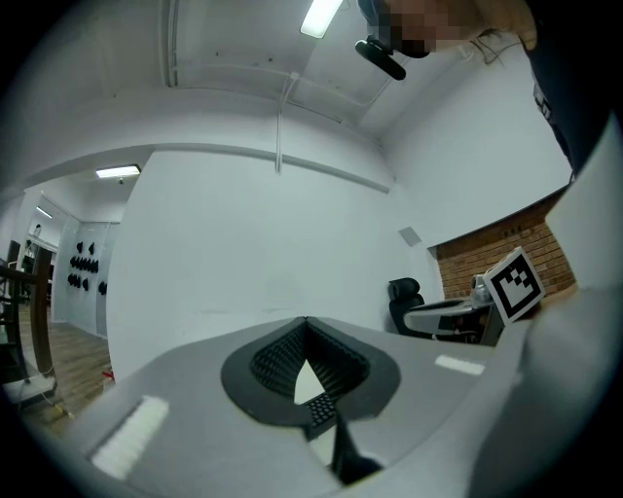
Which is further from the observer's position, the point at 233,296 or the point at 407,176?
the point at 407,176

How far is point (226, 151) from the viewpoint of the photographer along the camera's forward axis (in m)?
0.933

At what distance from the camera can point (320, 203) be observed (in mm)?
1116

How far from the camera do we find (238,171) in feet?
3.059

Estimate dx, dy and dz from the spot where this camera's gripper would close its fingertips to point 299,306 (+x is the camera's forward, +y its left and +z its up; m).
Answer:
(0.699, 0.066, -0.296)

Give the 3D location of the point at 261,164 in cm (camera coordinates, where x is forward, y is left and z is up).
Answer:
(102.6, 37.3, 63.4)

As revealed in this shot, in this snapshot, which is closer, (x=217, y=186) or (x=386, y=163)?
(x=217, y=186)

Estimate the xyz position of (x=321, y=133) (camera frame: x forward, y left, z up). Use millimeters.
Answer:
(1389, -136, 1249)

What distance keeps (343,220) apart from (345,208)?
0.126 m

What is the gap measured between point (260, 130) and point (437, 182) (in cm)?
181.5

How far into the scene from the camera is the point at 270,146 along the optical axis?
1.053m

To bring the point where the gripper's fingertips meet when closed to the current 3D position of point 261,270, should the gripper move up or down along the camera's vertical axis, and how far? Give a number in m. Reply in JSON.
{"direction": "down", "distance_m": 0.085}

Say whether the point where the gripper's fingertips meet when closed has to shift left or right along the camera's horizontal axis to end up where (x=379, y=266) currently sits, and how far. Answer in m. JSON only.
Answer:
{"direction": "right", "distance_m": 0.568}

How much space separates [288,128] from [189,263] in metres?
1.451

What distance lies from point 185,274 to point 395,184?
7.307 ft

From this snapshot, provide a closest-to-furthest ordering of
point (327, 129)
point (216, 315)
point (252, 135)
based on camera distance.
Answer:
point (216, 315) → point (252, 135) → point (327, 129)

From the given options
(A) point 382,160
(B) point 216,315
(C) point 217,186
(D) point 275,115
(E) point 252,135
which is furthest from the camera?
(A) point 382,160

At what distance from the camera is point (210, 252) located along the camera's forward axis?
28.31 inches

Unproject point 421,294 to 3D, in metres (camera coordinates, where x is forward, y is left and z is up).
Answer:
(1.198, -1.089, -0.469)

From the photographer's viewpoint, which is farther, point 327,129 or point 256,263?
point 327,129

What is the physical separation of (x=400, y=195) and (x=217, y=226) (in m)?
1.899

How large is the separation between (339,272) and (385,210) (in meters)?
0.956

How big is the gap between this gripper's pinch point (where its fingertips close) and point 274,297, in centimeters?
73.2

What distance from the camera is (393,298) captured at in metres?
1.063

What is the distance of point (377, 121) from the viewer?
1.645m

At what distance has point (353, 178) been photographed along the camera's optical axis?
1.366 metres

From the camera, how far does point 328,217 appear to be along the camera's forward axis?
1.099m
